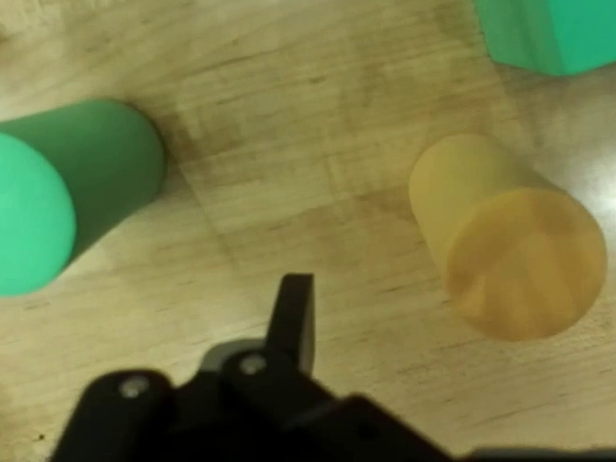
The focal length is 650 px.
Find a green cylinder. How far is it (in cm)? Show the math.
Location: (25, 183)
Edges: (19, 119), (56, 276)
Size in pixels = √((56 - 19)² + (276 - 119)²) = 161 px
Real size ≈ 3.8 cm
Depth = focal length × real size / size in pixels = 650 × 3.8 / 161 = 15.3 cm
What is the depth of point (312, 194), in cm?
22.1
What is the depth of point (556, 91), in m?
0.213
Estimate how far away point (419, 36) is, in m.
0.207
